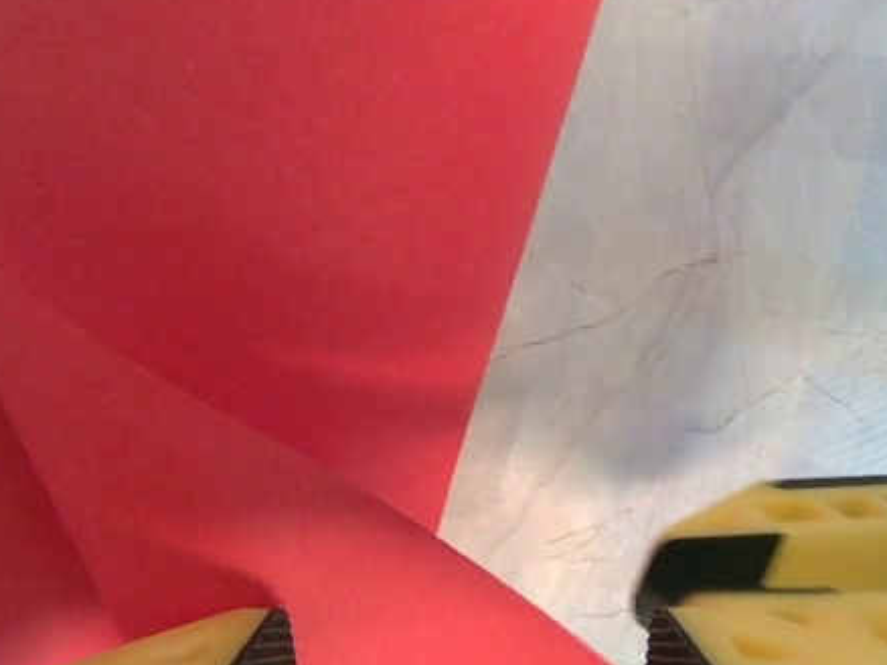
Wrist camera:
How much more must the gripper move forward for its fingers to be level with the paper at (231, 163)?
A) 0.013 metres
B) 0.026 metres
B) 0.026 metres
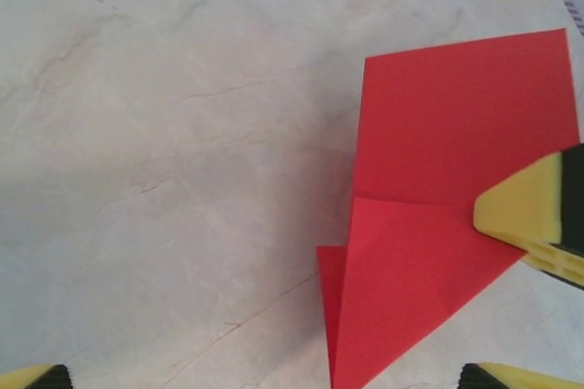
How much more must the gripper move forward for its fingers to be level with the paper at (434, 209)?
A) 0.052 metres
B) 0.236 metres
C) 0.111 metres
C) 0.111 metres
